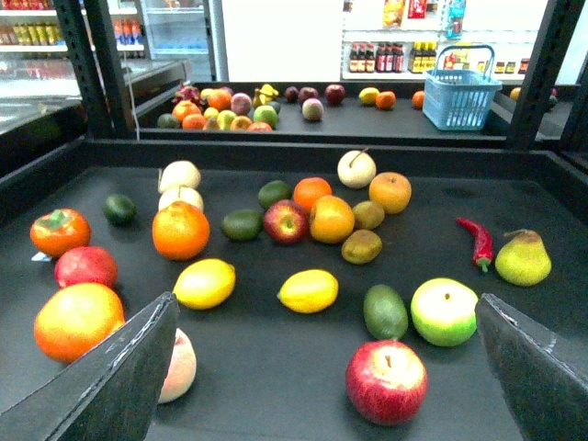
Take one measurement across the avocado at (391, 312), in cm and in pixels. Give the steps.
True span ≈ 5.8 cm
Endpoints: (363, 312), (407, 312)
Span in the image = 407 - 363 = 44 px
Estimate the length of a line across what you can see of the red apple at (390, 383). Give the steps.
True span ≈ 8.4 cm
Endpoints: (345, 383), (427, 383)
Span in the image = 427 - 345 = 82 px
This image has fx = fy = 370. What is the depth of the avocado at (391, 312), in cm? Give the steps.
Distance = focal length * true span / span in the image = 370 * 5.8 / 44 = 48.8 cm
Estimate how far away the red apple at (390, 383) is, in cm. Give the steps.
Distance = focal length * true span / span in the image = 370 * 8.4 / 82 = 37.9 cm
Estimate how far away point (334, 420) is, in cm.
39.5
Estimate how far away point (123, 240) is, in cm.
70.9
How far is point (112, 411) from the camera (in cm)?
7.0
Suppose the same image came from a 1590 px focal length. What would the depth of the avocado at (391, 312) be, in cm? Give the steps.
Distance = focal length * true span / span in the image = 1590 * 5.8 / 44 = 209.6 cm
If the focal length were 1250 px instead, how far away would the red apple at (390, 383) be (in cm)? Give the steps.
Distance = focal length * true span / span in the image = 1250 * 8.4 / 82 = 128.0 cm
